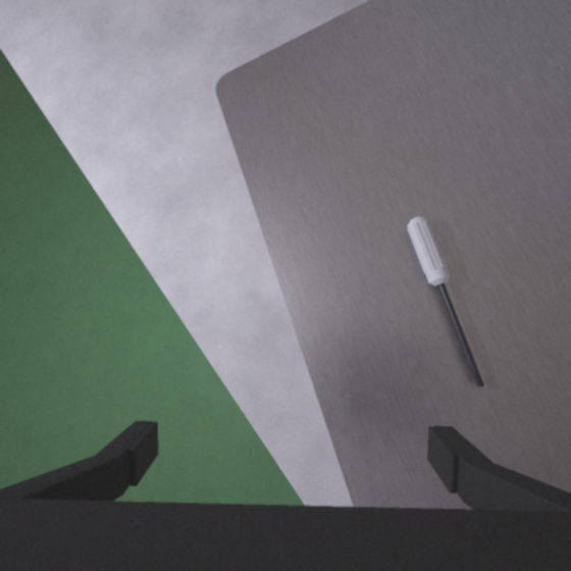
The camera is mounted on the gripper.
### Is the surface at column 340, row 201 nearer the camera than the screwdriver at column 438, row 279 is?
No

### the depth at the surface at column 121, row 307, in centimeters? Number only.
100.0

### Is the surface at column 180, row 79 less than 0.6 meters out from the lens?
Yes

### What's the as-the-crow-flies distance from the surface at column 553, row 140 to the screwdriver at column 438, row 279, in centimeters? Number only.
13.1

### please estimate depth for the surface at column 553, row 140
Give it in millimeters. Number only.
230

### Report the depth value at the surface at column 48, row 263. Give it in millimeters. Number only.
1097

